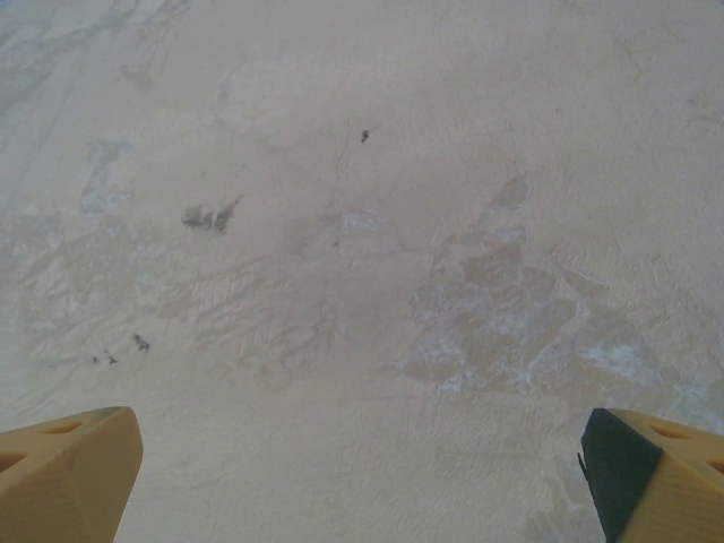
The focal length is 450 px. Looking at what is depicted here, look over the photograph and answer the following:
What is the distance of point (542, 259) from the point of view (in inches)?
8.30

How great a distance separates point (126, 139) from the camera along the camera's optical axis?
28.2 cm

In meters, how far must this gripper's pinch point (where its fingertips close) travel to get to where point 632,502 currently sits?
0.051

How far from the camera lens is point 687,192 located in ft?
0.700

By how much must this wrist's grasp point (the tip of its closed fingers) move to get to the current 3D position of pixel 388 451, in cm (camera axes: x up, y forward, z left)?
(-4.3, 9.4, -1.2)

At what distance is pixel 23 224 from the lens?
26.7 centimetres

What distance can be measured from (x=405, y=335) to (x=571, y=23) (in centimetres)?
21.7

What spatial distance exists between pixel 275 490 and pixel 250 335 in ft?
0.231

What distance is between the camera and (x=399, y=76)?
10.62 inches

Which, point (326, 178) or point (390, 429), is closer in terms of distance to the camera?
point (390, 429)

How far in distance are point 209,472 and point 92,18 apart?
0.345 metres

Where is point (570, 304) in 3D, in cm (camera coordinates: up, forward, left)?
(-1.6, 20.1, -9.6)

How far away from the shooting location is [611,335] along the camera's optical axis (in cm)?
19.3

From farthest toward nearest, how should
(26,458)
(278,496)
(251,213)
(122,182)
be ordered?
(122,182) > (251,213) > (278,496) > (26,458)

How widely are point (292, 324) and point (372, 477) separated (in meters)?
0.078

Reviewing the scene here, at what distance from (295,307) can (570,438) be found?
0.437 ft

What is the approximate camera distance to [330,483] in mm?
186

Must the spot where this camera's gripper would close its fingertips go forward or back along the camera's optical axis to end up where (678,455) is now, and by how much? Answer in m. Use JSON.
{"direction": "back", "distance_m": 0.023}

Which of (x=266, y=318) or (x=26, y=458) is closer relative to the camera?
(x=26, y=458)

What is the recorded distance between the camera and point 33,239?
10.27 inches

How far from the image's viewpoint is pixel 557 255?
0.211 m

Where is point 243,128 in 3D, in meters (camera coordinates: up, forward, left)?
(0.086, 0.271, 0.071)

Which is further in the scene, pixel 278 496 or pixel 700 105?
pixel 700 105

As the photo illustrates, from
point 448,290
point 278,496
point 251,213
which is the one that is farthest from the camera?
point 251,213

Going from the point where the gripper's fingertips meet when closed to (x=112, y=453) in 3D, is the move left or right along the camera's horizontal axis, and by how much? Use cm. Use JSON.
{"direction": "left", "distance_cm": 4.9}

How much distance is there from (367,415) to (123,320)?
0.136m

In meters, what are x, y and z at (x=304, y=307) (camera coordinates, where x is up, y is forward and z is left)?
(-0.019, 0.219, 0.027)
